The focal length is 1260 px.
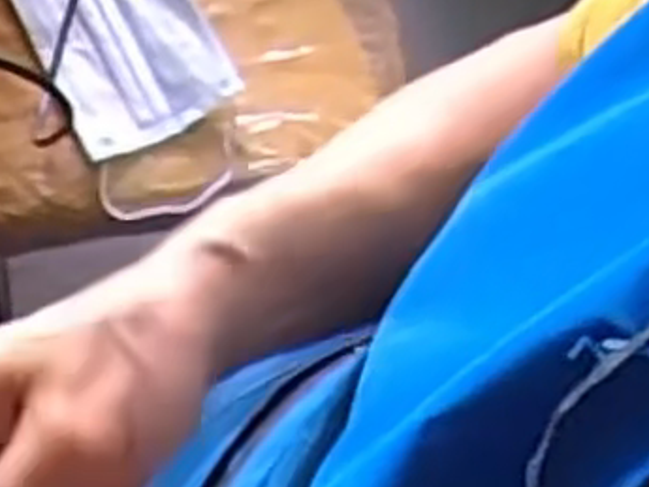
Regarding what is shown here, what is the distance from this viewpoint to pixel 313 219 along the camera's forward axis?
38.0 centimetres

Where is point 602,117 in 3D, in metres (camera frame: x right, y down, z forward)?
(0.062, -0.029, 0.305)

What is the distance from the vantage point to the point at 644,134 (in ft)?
0.952

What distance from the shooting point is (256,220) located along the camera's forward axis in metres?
0.364

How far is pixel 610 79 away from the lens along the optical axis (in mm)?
318

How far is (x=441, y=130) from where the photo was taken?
0.418 m

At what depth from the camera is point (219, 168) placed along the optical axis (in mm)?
687

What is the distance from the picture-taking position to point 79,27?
28.16 inches

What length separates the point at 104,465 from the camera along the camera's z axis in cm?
30.4

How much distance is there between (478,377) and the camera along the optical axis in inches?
9.95

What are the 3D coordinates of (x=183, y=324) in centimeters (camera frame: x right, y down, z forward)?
(-3.7, 2.1, 33.1)
